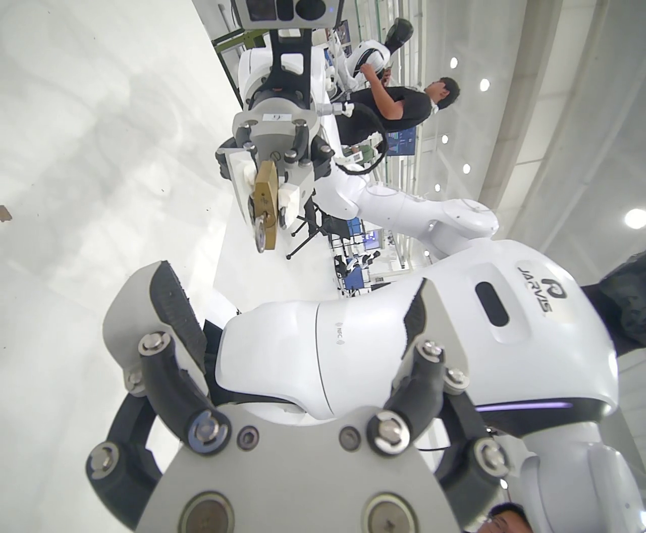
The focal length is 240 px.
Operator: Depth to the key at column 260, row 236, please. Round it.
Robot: 14 centimetres
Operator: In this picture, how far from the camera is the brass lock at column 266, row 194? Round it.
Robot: 13 centimetres
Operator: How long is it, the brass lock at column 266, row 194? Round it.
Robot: 5 centimetres
